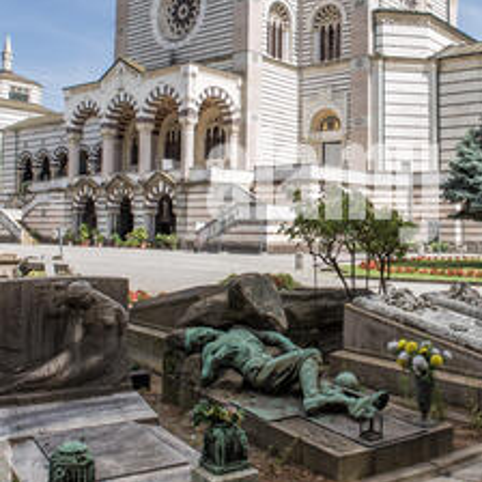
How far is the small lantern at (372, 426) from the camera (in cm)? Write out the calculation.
Opposite edges: (372, 415), (372, 442)
Physical size ≈ 22.8 cm
Size in pixels = 442 - 415 = 27 px
Focal length ≈ 620 px
Distance = focal length * physical size / size in pixels = 620 * 22.8 / 27 = 523.6 cm
